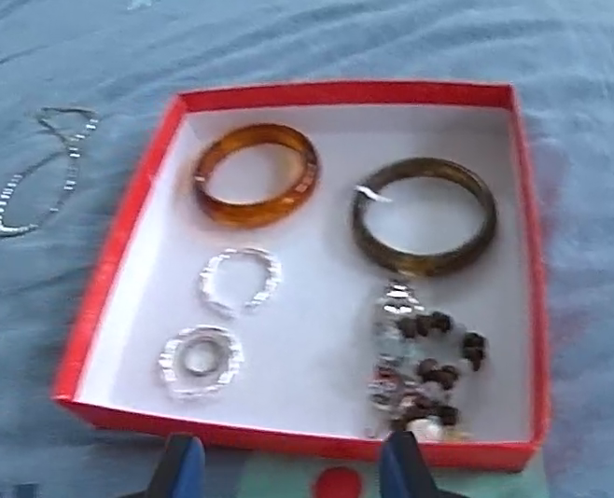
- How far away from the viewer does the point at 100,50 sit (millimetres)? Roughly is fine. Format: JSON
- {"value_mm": 478}
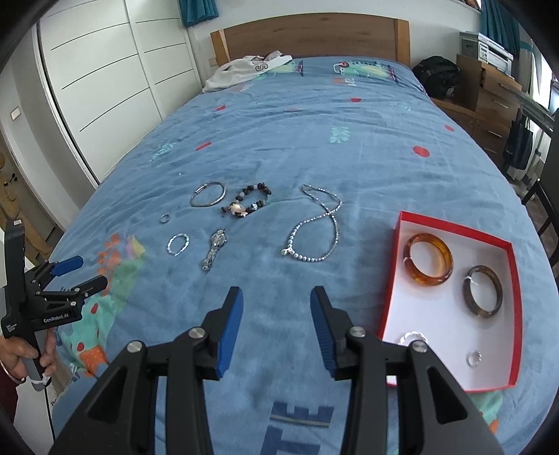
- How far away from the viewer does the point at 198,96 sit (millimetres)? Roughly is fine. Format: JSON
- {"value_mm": 1103}
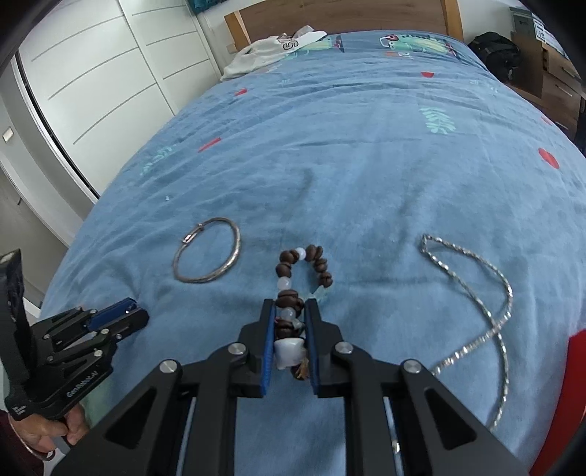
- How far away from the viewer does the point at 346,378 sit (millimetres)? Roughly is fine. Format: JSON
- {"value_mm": 66}
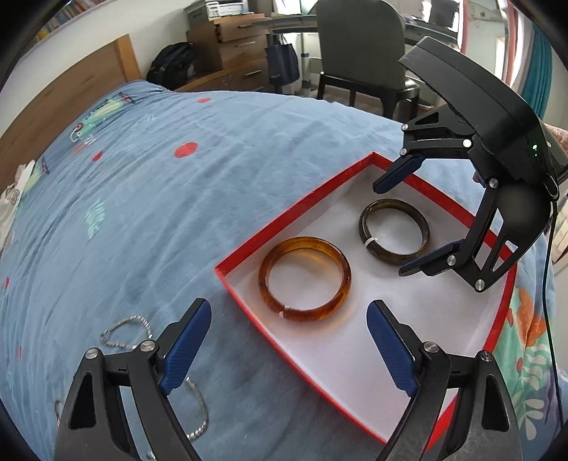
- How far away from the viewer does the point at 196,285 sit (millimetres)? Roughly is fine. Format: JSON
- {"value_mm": 179}
